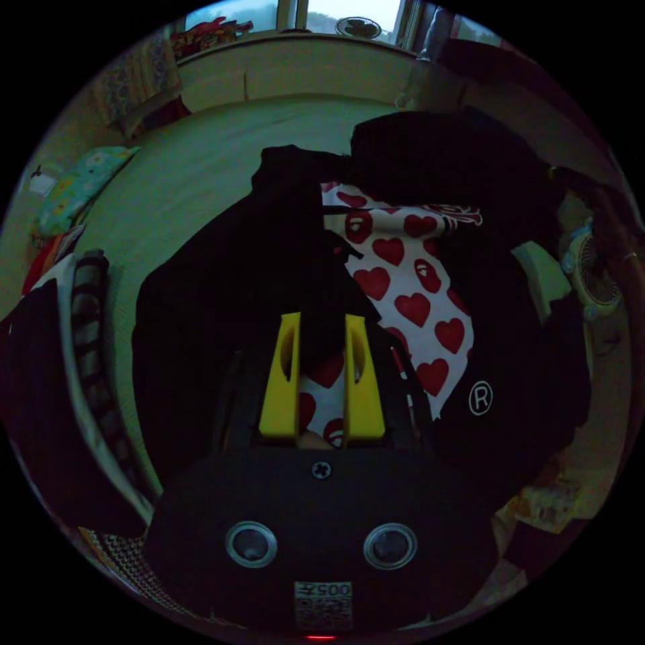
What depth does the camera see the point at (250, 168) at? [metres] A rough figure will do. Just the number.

0.29

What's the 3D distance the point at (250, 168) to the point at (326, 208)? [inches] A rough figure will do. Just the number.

10

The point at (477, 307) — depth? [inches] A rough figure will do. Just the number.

9

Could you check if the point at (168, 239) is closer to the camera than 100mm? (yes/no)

No

